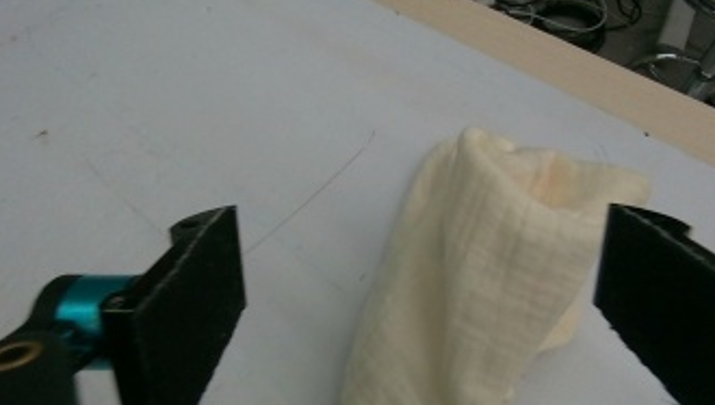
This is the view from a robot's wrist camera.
Along the depth axis, the cloth at (475, 302) lies beyond pixel (622, 250) by 7 centimetres.
The distance between the camera and pixel (380, 120) comes out to 30 centimetres.
A straight line from the cloth at (475, 302) to pixel (284, 109) would be 20 centimetres long.
A string stretched from pixel (235, 68) to pixel (462, 70) would measure 16 centimetres.
